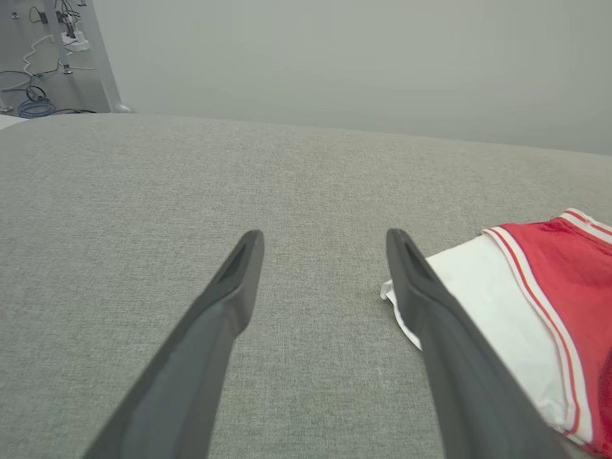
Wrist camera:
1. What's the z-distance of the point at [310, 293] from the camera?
22.0 cm
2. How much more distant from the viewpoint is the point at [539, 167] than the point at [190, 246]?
14.9 cm
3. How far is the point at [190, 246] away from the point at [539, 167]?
42.9 cm
